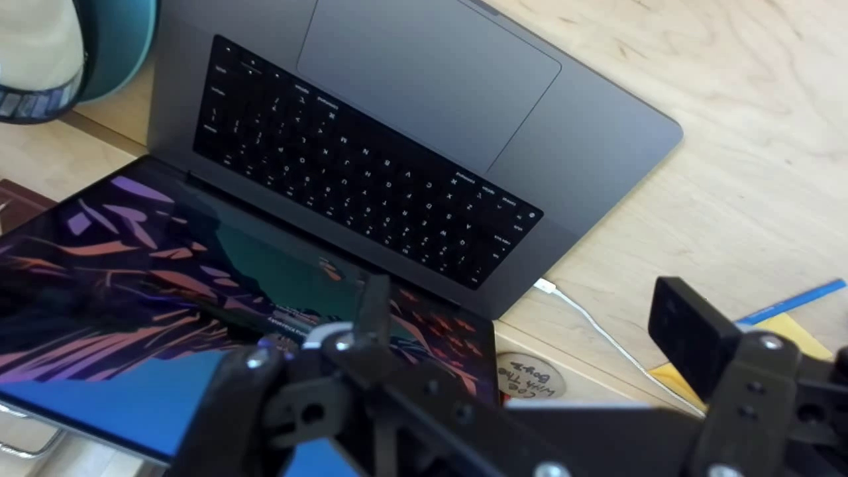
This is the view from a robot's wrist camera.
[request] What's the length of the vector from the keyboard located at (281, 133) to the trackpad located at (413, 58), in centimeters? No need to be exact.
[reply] Around 13 centimeters.
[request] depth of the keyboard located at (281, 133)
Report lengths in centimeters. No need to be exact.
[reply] Around 38 centimeters.
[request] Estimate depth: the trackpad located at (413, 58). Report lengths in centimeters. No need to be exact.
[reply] Around 33 centimeters.
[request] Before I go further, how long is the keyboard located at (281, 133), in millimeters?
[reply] Around 278 millimeters.
